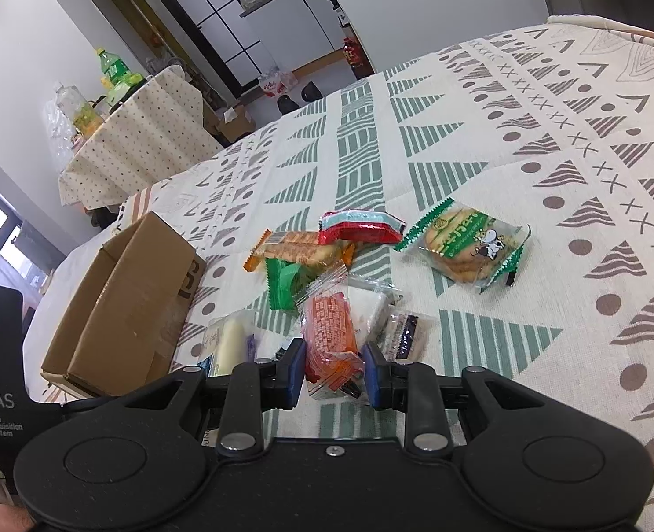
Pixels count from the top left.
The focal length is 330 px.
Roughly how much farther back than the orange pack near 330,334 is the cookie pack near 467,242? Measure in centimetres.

5.9

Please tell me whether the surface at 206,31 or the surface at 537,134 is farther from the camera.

surface at 206,31

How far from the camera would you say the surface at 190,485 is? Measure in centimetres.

4.2

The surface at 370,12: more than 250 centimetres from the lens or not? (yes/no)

no

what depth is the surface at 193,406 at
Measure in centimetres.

7.5

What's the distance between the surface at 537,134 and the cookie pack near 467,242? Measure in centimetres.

15.9

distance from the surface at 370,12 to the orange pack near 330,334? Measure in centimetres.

147.4

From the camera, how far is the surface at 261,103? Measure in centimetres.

245.3

